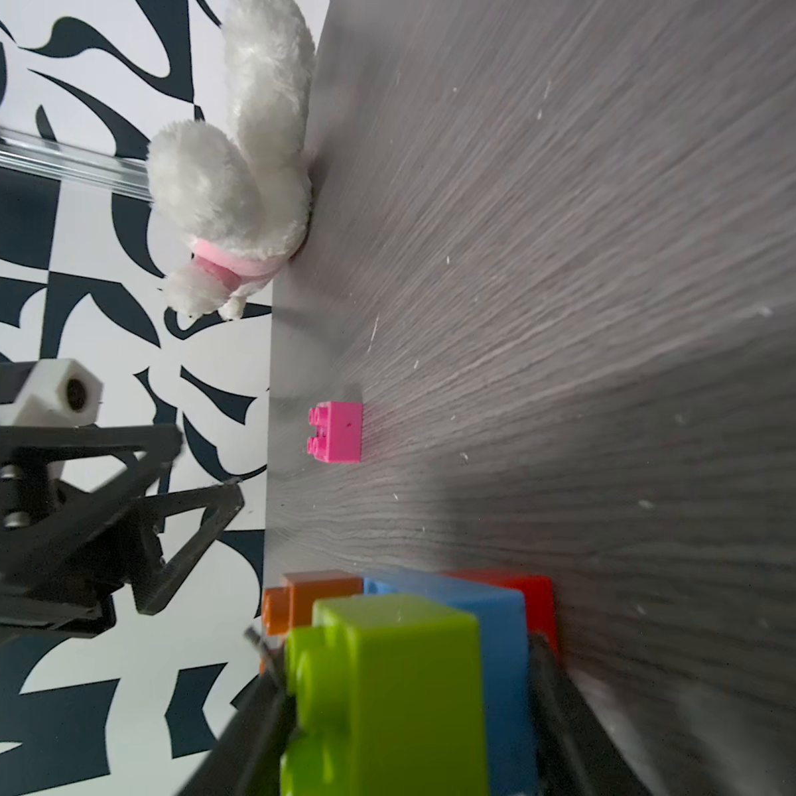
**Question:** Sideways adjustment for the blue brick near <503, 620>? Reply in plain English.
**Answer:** The TCP must translate sideways to align with the blue brick near <503, 620>, by 1.3cm to the right.

